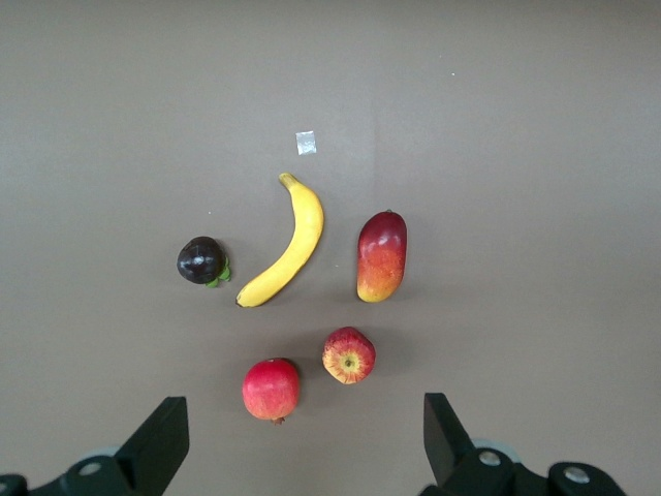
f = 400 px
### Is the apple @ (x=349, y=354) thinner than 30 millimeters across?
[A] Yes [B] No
B

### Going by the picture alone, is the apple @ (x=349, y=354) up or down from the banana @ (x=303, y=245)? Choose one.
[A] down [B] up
A

